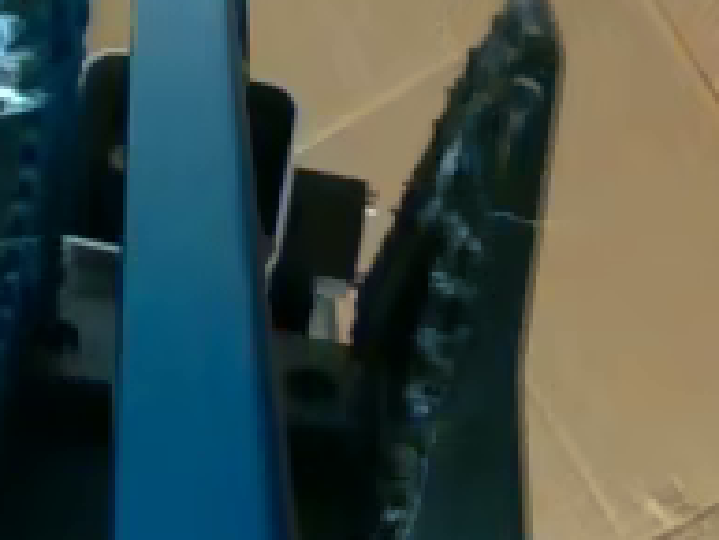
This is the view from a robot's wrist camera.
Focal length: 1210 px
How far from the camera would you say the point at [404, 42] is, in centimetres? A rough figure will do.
94 centimetres.

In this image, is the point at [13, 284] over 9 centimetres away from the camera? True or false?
True.

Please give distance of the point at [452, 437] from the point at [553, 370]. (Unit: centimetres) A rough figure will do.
81 centimetres.

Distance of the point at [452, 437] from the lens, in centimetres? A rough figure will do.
14 centimetres.

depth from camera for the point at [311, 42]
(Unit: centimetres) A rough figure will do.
95 centimetres.

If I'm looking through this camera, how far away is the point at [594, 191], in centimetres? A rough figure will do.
93 centimetres.

